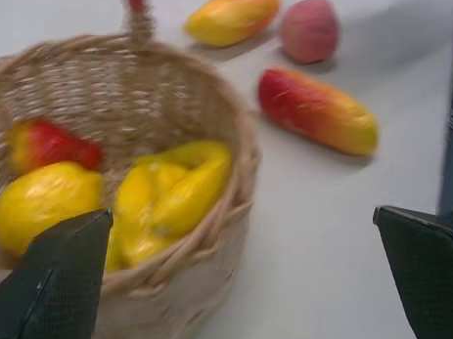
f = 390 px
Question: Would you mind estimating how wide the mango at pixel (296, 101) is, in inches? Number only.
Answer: 1.8

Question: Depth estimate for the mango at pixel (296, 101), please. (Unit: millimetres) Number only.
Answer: 323

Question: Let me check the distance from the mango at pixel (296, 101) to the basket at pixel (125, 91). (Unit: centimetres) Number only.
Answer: 14.1

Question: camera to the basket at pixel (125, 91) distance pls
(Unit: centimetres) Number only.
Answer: 28.5

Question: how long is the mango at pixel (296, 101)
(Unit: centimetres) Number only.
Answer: 11.1

